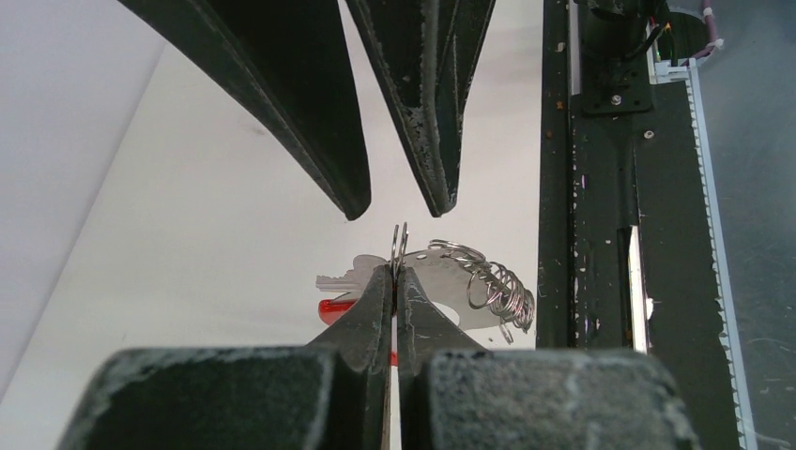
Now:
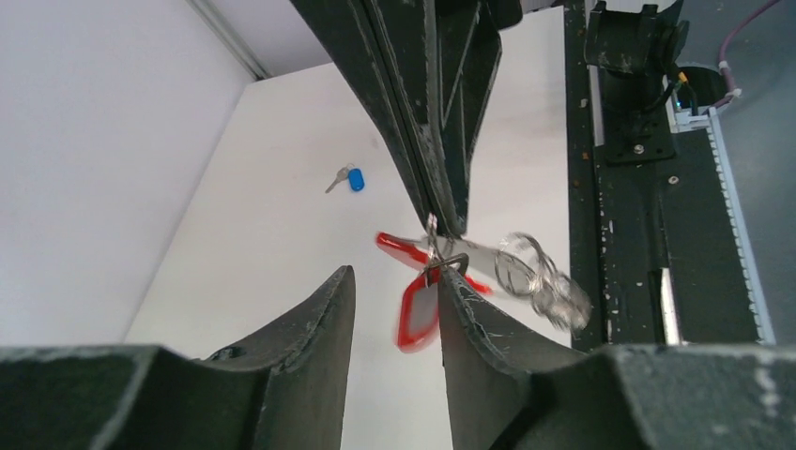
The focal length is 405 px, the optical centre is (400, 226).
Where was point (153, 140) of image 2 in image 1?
[69, 66]
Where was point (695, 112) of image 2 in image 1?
[674, 62]
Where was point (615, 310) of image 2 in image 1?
[582, 268]
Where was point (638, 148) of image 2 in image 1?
[616, 99]
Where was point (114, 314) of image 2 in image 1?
[36, 268]
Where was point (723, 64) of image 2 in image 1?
[707, 11]
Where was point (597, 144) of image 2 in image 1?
[573, 93]
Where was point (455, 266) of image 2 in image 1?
moved
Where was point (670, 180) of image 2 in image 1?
[646, 134]
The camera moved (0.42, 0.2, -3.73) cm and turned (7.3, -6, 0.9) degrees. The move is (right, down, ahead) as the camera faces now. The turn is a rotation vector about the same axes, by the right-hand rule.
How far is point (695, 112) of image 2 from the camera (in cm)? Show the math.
Match in image 1: (674, 62)
Lens distortion: small
Corrected for the turn = (674, 62) rotated by (-7.3, 6, -0.9) degrees = (724, 104)
Shift in x = 724 - 695 = 29 px
Pixels from centre = 724 - 400 = 324 px
Depth = (focal length × move right - pixels from centre × move ahead) / shift = (405 × 0.42 - 324 × (-3.73)) / 29 = (170.1 - (-1208.52)) / 29 = 1378.62 / 29 = 47.5 cm
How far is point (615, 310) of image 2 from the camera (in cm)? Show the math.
Match in image 1: (582, 268)
Lens distortion: small
Corrected for the turn = (582, 268) rotated by (-7.3, 6, -0.9) degrees = (642, 322)
Shift in x = 642 - 615 = 27 px
Pixels from centre = 642 - 400 = 242 px
Depth = (focal length × move right - pixels from centre × move ahead) / shift = (405 × 0.42 - 242 × (-3.73)) / 27 = (170.1 - (-902.66)) / 27 = 1072.76 / 27 = 39.7 cm
